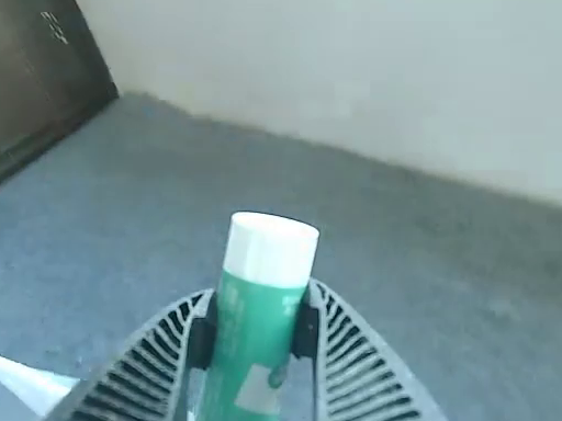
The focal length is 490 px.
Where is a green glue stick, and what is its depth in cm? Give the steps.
Position in the image: (259, 316)
Opposite edges: (216, 338), (289, 352)
Size in pixels = √((289 - 216)² + (352 - 338)²) = 74 px
True size ≈ 1.8 cm
Distance from the camera = focal length × true size / size in pixels = 490 × 1.8 / 74 = 11.9 cm
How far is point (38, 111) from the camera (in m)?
0.675
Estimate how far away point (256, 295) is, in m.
0.117
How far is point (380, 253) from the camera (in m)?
0.430
